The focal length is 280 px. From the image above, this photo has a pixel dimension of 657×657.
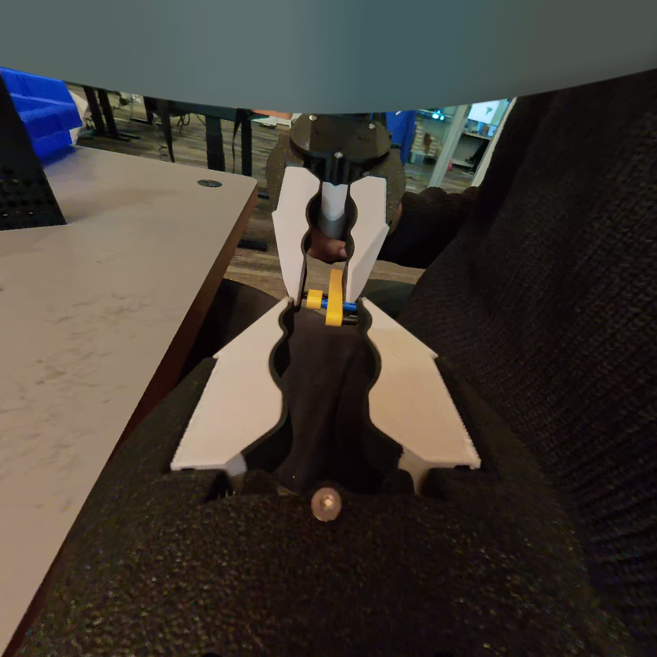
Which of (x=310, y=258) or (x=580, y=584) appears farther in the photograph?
(x=310, y=258)

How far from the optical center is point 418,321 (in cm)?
23.0

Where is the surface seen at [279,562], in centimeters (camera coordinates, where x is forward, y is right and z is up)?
(4.5, -0.8, -3.8)

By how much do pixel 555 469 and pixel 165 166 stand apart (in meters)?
0.57

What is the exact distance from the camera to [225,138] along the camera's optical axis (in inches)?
136.23

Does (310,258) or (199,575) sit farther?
(310,258)

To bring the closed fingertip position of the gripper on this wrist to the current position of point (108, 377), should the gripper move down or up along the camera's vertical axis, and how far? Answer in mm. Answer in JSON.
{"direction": "down", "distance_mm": 41}

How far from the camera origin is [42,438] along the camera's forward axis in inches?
4.78

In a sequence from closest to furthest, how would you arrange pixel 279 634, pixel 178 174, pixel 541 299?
pixel 279 634 → pixel 541 299 → pixel 178 174

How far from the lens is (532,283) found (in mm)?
156

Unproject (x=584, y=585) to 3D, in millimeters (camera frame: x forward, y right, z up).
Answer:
(45, 42, -43)

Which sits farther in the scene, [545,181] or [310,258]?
[310,258]

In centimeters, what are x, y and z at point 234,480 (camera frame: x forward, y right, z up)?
(6.4, -2.2, -3.5)

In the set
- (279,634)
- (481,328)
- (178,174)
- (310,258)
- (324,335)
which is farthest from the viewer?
(310,258)

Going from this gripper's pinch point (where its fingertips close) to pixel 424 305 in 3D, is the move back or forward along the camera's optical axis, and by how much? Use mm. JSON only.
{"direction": "forward", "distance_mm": 81}

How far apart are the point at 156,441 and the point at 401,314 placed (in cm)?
22.9

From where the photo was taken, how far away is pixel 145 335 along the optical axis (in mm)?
175

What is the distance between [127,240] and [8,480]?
0.701ft

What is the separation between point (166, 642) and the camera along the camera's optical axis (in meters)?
0.04

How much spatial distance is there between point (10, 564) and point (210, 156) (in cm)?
174.1

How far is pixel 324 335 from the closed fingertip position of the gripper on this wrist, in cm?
19.7

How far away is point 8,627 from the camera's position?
0.08m

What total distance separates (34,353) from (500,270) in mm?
283

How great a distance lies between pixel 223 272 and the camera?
287mm

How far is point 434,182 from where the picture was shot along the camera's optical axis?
3405 mm

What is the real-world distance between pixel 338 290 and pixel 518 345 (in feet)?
0.35

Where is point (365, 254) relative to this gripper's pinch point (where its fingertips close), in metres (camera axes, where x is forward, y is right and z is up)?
(0.011, 0.022, 0.030)
